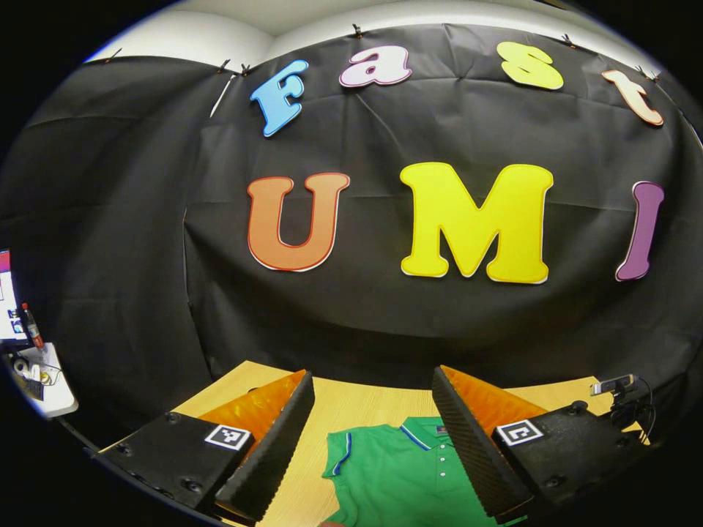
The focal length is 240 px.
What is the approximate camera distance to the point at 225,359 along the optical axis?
664 millimetres

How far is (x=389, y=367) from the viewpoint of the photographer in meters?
0.511

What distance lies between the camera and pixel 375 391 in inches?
19.01

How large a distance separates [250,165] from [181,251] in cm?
37.9

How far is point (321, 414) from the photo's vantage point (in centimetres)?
40.0

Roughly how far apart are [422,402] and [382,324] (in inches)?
9.17

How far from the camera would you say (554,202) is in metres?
0.329

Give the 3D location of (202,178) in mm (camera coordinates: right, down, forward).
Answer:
(-473, -298, 583)

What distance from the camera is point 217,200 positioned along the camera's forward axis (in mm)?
581

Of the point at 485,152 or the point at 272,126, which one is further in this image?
the point at 272,126

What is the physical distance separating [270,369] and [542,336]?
0.697 meters

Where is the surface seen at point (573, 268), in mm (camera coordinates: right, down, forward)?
(464, 9, 330)

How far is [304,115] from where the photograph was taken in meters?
0.501

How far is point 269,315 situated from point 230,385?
24.3 cm

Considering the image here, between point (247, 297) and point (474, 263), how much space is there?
564 mm

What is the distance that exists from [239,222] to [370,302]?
0.415 meters

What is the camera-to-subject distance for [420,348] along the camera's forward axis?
0.480m

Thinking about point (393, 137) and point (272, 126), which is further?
point (272, 126)

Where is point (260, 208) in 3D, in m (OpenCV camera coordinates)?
(-0.234, -0.157, 0.552)

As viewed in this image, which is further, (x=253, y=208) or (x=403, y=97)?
(x=253, y=208)

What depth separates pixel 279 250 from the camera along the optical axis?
1.783ft
